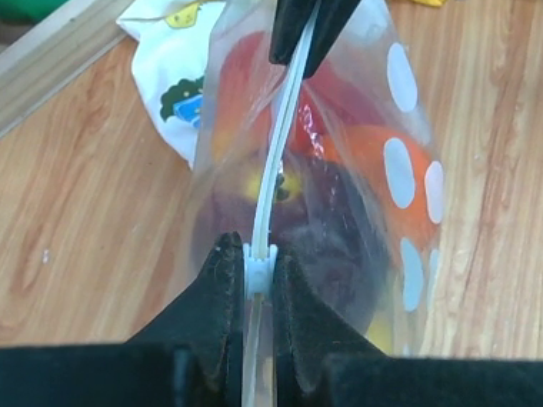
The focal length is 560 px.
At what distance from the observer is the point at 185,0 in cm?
41.7

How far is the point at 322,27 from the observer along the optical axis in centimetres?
14.7

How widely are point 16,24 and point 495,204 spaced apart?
39.6cm

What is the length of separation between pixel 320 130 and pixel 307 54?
0.140 feet

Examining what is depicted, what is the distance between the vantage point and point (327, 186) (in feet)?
0.63

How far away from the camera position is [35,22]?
1.350 ft

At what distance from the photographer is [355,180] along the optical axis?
197 millimetres

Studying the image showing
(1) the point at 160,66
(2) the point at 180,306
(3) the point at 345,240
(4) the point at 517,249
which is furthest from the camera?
(1) the point at 160,66

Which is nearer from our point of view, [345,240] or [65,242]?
[345,240]

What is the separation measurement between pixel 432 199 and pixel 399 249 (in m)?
0.05

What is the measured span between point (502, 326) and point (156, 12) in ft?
1.09

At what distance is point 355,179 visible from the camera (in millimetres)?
198

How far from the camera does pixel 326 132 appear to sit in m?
0.19

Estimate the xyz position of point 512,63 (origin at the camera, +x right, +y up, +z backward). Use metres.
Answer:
(0.182, 0.106, -0.420)

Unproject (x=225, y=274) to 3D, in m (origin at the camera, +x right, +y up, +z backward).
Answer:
(-0.009, -0.014, -0.114)

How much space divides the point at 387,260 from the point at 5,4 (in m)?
0.35

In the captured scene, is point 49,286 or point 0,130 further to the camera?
point 0,130

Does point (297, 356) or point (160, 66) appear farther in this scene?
point (160, 66)

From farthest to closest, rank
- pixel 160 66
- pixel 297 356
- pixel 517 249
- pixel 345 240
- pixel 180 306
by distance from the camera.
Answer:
pixel 160 66, pixel 517 249, pixel 345 240, pixel 180 306, pixel 297 356

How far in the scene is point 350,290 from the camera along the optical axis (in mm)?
194

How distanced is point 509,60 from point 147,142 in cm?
28.1

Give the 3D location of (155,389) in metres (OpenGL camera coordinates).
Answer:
(-0.007, -0.011, -0.033)

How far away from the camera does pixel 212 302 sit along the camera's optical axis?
0.10 m
